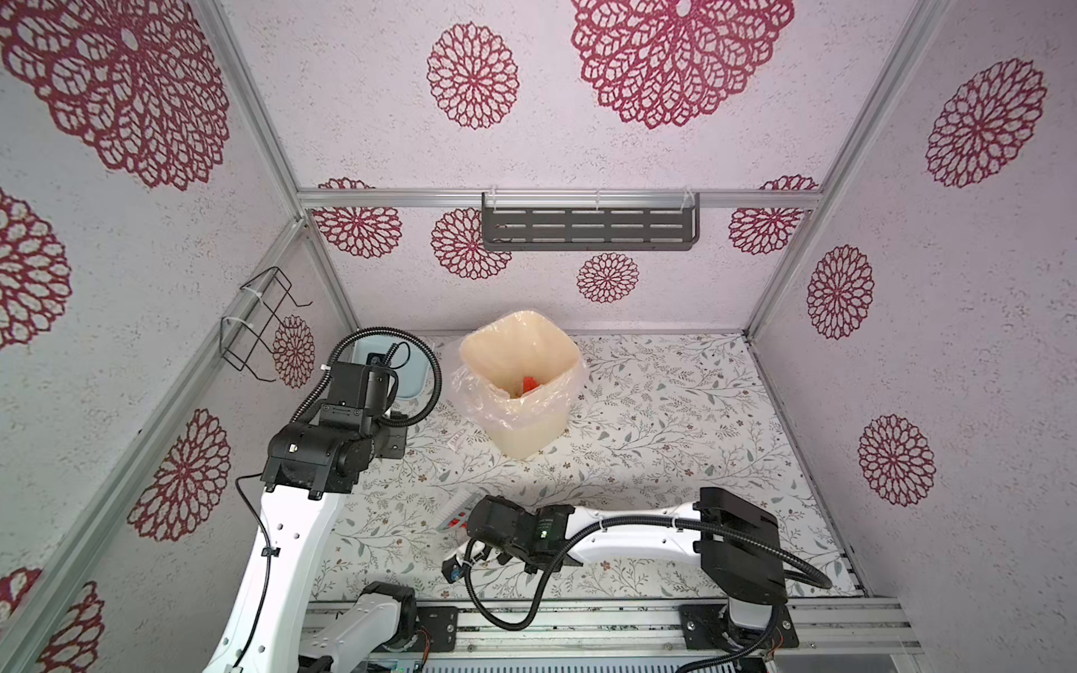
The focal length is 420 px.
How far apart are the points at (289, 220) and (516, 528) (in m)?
0.85
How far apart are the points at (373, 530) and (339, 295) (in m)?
0.63
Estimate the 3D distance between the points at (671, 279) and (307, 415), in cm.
97.7
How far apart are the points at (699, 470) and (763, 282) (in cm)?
57.0
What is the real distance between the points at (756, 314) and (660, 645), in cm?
91.4
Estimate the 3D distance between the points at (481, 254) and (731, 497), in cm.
83.3
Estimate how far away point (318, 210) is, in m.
0.97
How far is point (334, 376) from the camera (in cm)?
47.6
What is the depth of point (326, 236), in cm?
102.5
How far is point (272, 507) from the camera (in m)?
0.40
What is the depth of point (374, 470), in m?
0.96
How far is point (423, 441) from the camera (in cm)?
101.7
